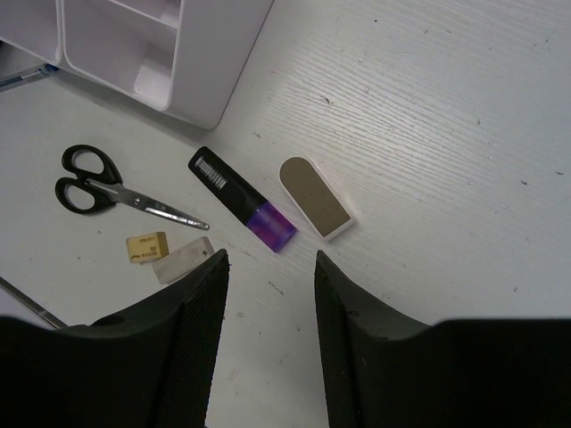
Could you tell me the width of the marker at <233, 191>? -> 26 millimeters.
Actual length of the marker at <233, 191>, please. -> 105 millimeters.
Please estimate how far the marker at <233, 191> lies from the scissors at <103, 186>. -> 133 millimeters.
